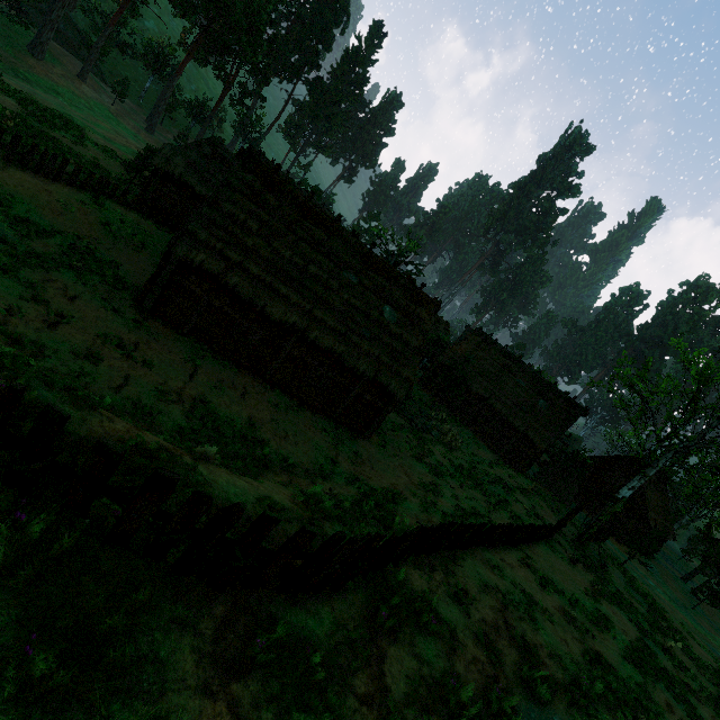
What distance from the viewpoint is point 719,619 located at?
120 ft

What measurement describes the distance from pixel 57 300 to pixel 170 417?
18.9ft

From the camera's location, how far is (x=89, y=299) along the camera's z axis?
13.1m

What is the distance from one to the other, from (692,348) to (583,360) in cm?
2068

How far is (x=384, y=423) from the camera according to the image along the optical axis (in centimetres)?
2275

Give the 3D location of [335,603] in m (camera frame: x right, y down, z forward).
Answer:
(-0.41, 4.17, 6.16)

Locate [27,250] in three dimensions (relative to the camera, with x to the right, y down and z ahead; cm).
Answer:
(-1231, -406, 1334)

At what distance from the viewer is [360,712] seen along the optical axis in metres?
5.07

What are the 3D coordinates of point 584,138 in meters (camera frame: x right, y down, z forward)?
(49.68, -48.93, 79.69)

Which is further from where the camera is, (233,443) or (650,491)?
(650,491)

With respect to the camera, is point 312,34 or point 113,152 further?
point 312,34

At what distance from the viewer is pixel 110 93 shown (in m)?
46.0

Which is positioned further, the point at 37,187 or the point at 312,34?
the point at 312,34

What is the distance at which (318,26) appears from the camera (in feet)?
185

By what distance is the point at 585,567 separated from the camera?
17938mm

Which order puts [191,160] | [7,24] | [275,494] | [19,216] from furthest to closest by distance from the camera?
[7,24], [191,160], [19,216], [275,494]

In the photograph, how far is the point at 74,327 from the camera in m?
11.4

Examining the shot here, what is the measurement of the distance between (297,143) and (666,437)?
73775mm

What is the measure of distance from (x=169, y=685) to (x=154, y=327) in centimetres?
1338

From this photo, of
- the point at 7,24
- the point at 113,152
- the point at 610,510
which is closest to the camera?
the point at 610,510

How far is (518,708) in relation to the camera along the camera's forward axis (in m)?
7.54

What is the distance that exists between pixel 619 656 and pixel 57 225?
91.0ft

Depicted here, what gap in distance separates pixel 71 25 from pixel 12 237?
52196 millimetres
